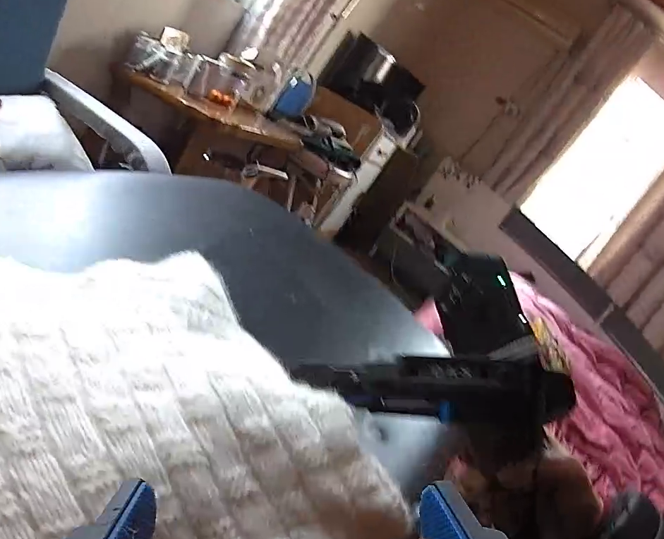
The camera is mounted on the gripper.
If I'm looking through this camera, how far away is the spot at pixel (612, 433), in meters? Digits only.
1.14
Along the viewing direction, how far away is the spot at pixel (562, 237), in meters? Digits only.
2.62
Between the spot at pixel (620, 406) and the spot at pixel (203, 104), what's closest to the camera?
spot at pixel (203, 104)
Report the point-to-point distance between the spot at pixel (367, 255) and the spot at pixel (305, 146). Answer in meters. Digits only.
1.19
